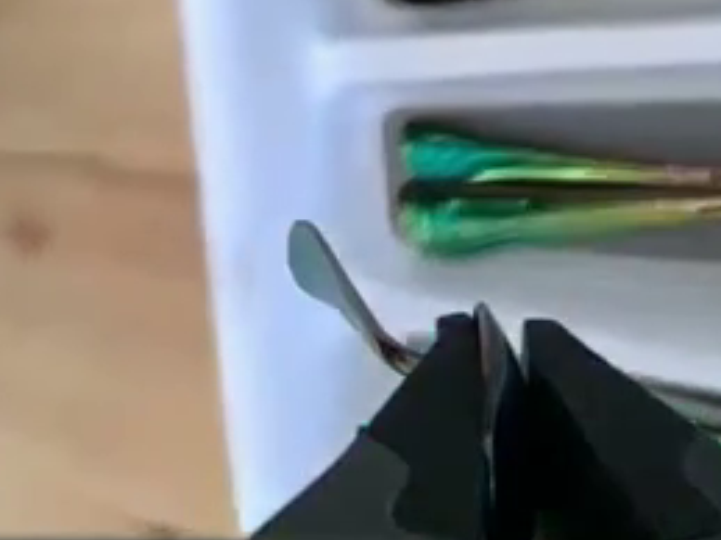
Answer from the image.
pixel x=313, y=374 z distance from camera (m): 0.233
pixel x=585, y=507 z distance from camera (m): 0.074
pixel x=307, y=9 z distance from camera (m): 0.213
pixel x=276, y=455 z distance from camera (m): 0.229
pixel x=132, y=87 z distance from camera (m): 0.284
